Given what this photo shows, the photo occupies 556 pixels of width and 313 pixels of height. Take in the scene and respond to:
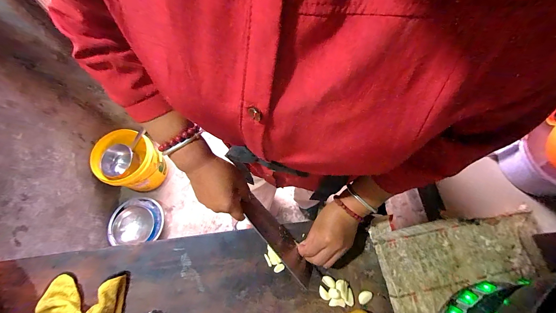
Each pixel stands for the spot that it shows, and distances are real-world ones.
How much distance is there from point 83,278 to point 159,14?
20.65 inches

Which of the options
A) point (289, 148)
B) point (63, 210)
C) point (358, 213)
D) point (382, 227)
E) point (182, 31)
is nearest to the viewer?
point (182, 31)

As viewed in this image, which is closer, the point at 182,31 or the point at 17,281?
the point at 182,31

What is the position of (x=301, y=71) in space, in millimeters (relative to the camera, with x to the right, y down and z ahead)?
(16, -58, 162)

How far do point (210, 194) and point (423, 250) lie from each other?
39.2cm

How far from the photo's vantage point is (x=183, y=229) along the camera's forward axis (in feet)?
4.009

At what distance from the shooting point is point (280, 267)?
1.502 ft

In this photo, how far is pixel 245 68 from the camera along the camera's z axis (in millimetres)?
167

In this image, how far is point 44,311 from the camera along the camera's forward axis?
417 mm

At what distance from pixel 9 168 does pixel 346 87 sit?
109.5 centimetres

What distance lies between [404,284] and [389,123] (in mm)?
368

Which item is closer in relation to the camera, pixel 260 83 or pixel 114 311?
pixel 260 83

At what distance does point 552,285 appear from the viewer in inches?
8.86

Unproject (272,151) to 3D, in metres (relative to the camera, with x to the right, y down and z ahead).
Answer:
(-0.005, -0.005, 0.233)

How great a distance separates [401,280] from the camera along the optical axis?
0.411 metres

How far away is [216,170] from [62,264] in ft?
1.210

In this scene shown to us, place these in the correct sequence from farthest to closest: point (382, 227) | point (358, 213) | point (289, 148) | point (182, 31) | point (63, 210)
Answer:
point (63, 210) → point (382, 227) → point (358, 213) → point (289, 148) → point (182, 31)

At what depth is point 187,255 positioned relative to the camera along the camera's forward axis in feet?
1.540

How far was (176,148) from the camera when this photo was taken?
34.3 centimetres

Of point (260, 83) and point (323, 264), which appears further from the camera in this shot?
point (323, 264)

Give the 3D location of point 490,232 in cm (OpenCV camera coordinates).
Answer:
(39.2, 14.0, 43.6)

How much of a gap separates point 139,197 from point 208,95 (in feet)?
4.089

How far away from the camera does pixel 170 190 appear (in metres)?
1.299
